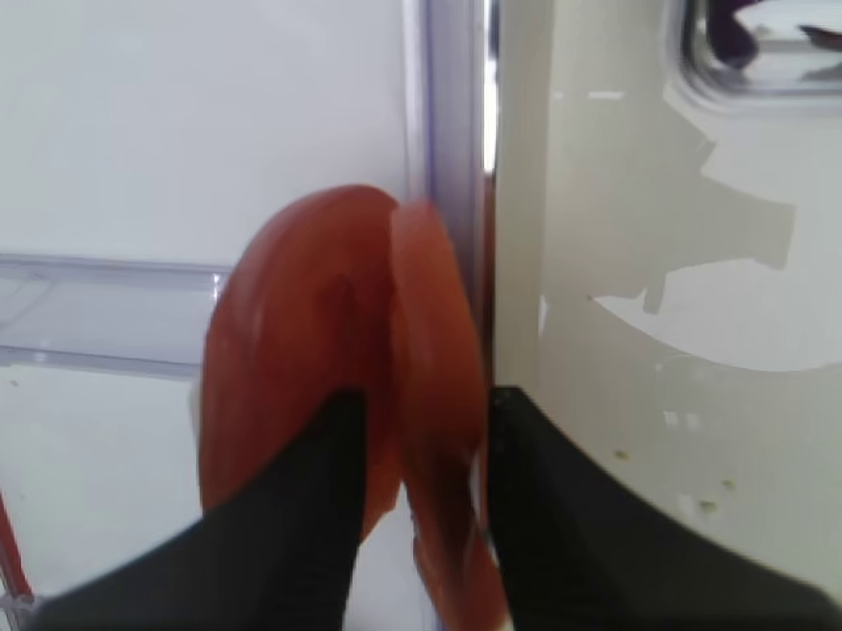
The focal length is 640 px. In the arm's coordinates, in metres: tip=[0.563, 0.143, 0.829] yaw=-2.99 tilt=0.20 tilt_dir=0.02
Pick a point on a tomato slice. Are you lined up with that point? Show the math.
Tomato slice: pixel (437, 342)
Where the gripper would land: (428, 433)
Gap right in the picture ≈ 0.003 m
Gap up in the picture ≈ 0.025 m
Picture right, in the arm's axes = (cos(yaw), sin(yaw)) = (cos(-2.99), sin(-2.99)) = (-0.989, -0.151)
Picture up, in the arm's axes = (-sin(yaw), cos(yaw)) = (0.151, -0.989)
Move = gap right × picture right + gap up × picture up = 0.003 × (-0.989, -0.151) + 0.025 × (0.151, -0.989) = (0.001, -0.025) m
Target = tip + move = (0.563, 0.143) + (0.001, -0.025) = (0.564, 0.118) m
Length of the move = √(0.001² + (-0.025)²) = 0.025 m
Lined up (within 0.02 m)? 0.025 ≥ 0.02, so no
